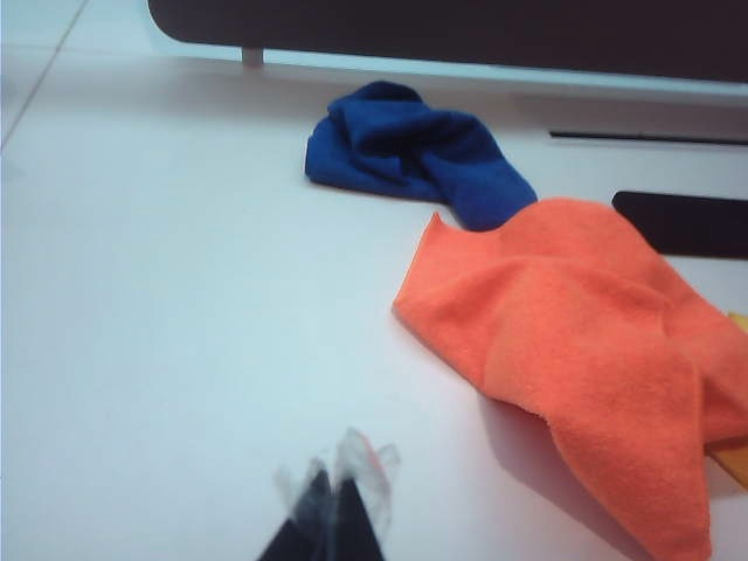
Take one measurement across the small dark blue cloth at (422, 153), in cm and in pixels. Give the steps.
True size ~ 20.2 cm
Opposite edges: (320, 122), (531, 187)
Size in the image = sqrt((531 - 320)**2 + (187 - 122)**2) = 221 px
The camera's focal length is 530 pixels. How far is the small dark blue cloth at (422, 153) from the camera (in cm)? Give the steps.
Depth = focal length * true size / size in the image = 530 * 20.2 / 221 = 48.4 cm
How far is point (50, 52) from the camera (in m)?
0.563
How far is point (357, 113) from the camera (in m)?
0.471
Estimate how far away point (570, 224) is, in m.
0.359
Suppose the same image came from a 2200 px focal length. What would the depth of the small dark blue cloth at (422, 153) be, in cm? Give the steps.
Depth = focal length * true size / size in the image = 2200 * 20.2 / 221 = 201.1 cm
